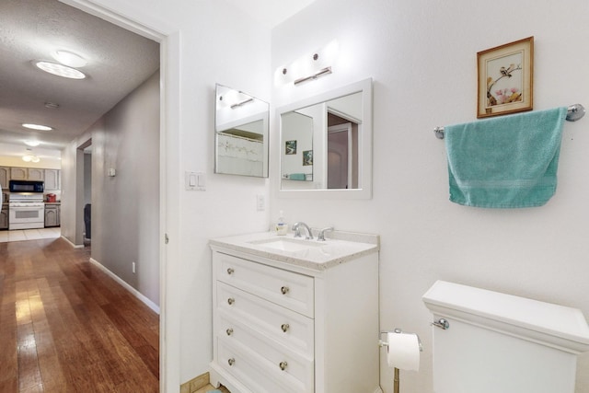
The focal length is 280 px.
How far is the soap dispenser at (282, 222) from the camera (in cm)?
192.9
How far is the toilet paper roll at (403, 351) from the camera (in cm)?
104.4
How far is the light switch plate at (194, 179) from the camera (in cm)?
165.5
